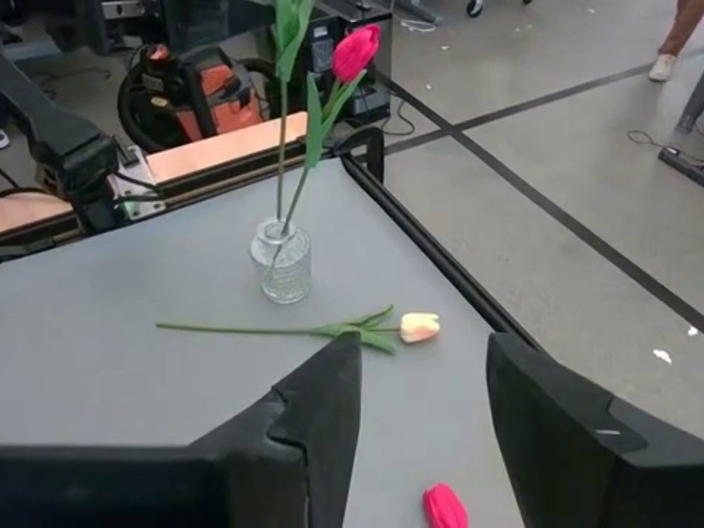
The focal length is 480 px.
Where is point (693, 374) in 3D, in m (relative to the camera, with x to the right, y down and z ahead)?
(1.091, 0.355, 1.437)

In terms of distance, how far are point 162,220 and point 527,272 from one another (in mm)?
1423

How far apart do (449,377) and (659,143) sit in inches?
96.96

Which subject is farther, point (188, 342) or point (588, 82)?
point (588, 82)

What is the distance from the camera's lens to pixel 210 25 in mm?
365

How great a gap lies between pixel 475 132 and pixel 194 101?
138.7 centimetres

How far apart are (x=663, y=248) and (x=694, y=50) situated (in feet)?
6.898

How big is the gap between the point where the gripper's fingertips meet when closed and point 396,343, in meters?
0.444

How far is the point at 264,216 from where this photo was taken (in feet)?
2.257

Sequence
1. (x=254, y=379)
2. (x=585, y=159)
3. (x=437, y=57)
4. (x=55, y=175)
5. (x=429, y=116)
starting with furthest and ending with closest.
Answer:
(x=437, y=57), (x=429, y=116), (x=585, y=159), (x=55, y=175), (x=254, y=379)

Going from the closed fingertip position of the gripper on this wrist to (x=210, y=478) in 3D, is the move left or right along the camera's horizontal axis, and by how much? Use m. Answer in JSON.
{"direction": "left", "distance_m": 0.028}

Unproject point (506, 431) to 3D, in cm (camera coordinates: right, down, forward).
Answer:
(3.0, 3.2, 8.9)

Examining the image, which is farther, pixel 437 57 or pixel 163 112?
pixel 437 57

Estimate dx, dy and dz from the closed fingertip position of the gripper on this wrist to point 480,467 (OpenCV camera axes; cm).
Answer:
(10.6, 17.6, 33.7)

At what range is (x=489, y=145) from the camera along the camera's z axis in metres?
2.335

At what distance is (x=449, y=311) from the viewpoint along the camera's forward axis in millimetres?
571

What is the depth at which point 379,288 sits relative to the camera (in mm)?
602

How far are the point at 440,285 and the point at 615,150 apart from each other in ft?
7.110

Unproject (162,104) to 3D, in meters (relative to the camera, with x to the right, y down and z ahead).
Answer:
(-0.701, -0.590, 1.802)

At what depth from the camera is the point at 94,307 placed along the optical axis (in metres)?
0.588

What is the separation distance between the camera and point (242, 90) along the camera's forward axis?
1.890 meters

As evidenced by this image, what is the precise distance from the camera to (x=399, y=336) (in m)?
0.551

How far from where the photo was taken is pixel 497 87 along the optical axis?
2.746 metres

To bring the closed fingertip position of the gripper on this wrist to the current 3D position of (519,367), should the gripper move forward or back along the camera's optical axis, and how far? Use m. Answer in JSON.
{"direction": "back", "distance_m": 0.025}

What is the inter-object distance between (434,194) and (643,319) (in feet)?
3.142

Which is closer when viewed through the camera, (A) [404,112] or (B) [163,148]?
(B) [163,148]

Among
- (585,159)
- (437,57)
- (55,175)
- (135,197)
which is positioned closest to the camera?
(55,175)
